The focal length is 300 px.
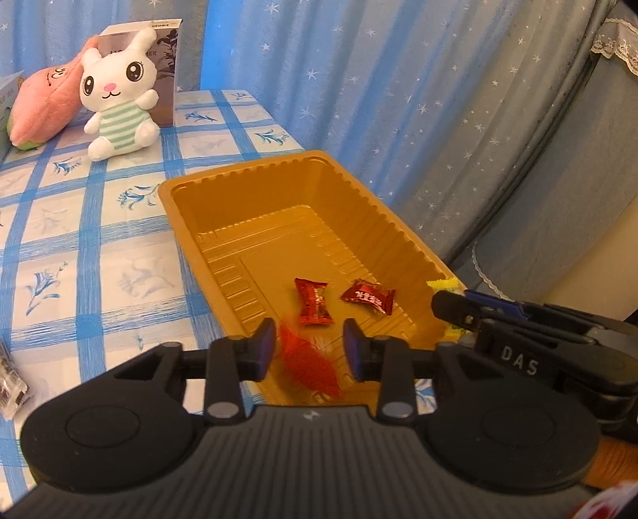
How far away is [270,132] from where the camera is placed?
1.623ft

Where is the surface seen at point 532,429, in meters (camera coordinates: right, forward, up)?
(0.049, 0.043, -0.039)

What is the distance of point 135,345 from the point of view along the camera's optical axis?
21.8cm

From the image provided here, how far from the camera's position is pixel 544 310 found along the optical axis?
0.144 metres

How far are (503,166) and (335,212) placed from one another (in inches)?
36.21

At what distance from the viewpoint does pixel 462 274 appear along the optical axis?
1.142 m

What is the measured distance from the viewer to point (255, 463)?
4.4cm

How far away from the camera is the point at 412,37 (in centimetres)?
59.6

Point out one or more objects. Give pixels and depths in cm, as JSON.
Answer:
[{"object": "orange tray", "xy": [188, 192], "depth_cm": 27.7}]

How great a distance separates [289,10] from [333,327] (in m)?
0.651

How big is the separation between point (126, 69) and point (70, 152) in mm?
176

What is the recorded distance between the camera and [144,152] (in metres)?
0.383

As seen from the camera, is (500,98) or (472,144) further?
(472,144)

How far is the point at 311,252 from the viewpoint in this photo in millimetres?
341

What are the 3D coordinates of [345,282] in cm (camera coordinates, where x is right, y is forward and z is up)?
(3.7, 32.3, -3.2)

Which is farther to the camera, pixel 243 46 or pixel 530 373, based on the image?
pixel 243 46

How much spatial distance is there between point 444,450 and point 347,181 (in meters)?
0.322

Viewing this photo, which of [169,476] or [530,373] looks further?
[530,373]
